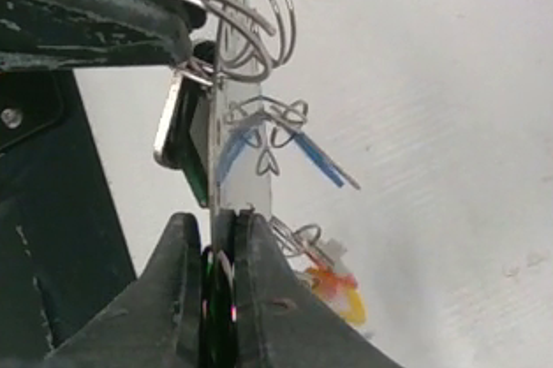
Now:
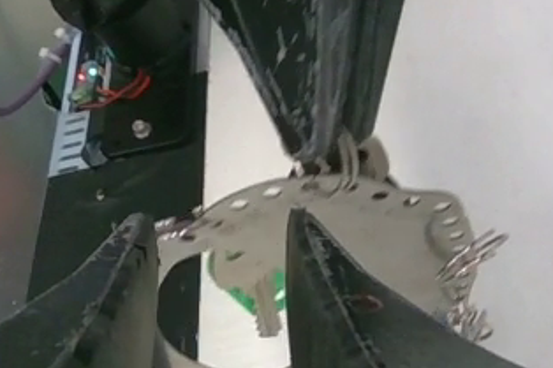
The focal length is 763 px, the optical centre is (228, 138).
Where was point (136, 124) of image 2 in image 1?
[5, 113]
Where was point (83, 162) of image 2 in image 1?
out of view
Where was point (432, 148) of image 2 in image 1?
[321, 57]
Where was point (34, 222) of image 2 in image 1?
out of view
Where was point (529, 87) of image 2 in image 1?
out of view
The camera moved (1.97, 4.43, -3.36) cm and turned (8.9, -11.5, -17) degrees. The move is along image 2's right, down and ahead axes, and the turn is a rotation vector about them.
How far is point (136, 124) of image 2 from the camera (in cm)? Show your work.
Match in image 1: (5, 113)
Lens distortion: small
Corrected for the turn = (5, 113) rotated by (-8.9, 11.5, 17) degrees = (161, 189)
Parallax in y = 189 − 124 = 65 px
Pixels from centre = 189 − 138 = 51 px
Depth = (focal length × move down − pixels from centre × move ahead) ÷ parallax = (763 × 4.43 − 51 × (-3.36)) ÷ 65 = (3380.09 − (-171.36)) ÷ 65 = 3551.45 ÷ 65 = 54.6 cm
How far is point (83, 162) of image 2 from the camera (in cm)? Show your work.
Match in image 1: out of view, so can't triangulate
Estimated depth ≈ 55.8 cm
